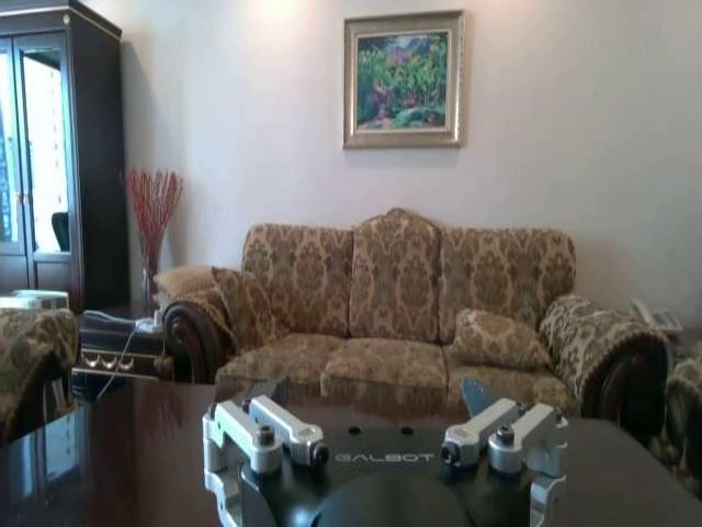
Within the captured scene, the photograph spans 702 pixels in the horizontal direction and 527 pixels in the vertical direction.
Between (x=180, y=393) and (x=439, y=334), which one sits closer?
(x=180, y=393)

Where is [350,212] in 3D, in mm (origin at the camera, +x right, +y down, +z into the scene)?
(-20, -300, 2491)

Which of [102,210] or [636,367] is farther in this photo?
[102,210]

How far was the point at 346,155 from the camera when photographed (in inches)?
97.52

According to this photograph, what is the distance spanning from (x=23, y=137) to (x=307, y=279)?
2114 mm

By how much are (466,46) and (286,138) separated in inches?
50.67

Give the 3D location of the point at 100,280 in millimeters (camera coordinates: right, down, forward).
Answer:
(-1841, 58, 2582)

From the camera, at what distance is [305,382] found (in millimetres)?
1613

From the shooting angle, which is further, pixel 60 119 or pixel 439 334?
pixel 60 119

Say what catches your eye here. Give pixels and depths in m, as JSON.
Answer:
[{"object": "table", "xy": [110, 461], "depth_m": 0.852}]

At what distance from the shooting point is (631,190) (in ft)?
7.003

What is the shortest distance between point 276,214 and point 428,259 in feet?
3.722

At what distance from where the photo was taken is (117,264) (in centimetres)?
273.4

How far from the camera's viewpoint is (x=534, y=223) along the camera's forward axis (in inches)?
88.88

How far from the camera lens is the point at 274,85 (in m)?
2.538

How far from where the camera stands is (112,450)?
35.40 inches

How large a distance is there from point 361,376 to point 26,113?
2698 millimetres

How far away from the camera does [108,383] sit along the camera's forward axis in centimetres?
198.0
